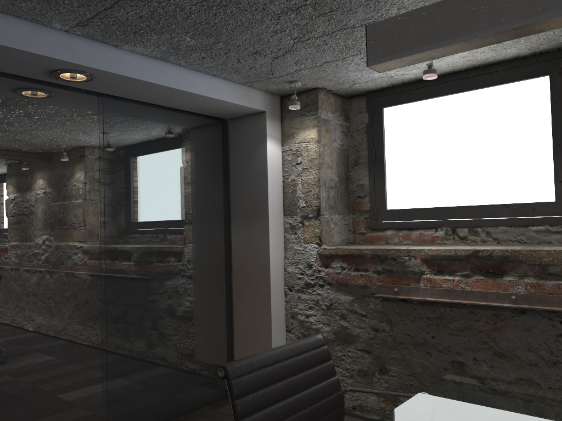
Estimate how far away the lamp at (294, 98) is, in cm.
317.5
